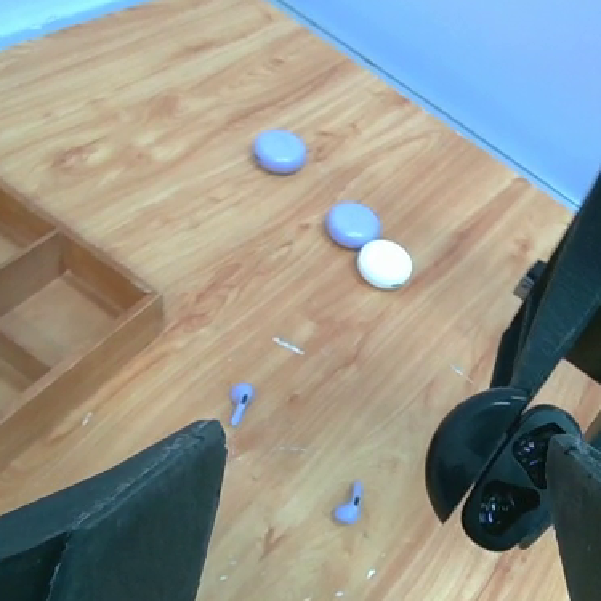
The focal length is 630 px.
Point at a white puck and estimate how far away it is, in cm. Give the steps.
Pixel: (385, 262)
Endpoints: (358, 264), (412, 264)
Span in pixels = 412 - 358 = 54 px
Actual span ≈ 4.9 cm
Depth = focal length × actual span / span in pixels = 630 × 4.9 / 54 = 57.2 cm
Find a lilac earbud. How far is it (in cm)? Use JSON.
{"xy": [346, 513], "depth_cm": 42.7}
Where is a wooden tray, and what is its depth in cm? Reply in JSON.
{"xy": [37, 318], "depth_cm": 44.6}
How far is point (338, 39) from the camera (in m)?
0.845
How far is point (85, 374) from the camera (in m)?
0.407
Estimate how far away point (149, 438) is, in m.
0.426
